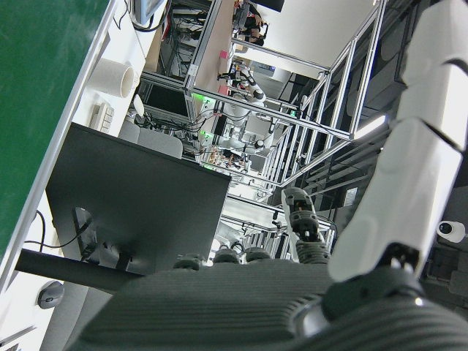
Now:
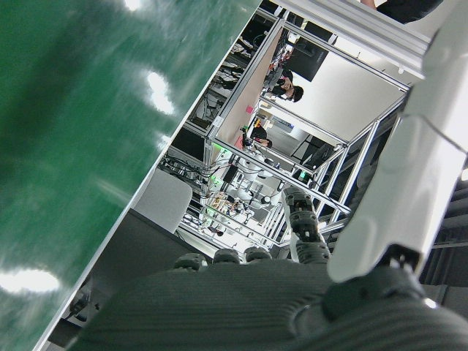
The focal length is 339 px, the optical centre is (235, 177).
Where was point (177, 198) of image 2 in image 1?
[168, 153]
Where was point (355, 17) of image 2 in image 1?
out of view
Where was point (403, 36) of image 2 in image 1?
out of view
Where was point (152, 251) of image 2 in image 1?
[140, 172]
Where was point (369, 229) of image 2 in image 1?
on the gripper
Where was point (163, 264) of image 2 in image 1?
[153, 182]
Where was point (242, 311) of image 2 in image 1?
on the gripper
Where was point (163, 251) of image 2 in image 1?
[150, 169]
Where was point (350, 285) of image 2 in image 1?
on the gripper
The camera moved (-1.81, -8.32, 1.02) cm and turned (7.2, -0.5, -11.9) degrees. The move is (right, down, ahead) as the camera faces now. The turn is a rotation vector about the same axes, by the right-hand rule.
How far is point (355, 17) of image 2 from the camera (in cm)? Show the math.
Match in image 1: out of view, so can't triangulate
Depth by eye ≈ 56.7 cm
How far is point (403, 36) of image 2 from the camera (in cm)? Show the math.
Match in image 1: out of view, so can't triangulate
Depth by eye ≈ 55.9 cm
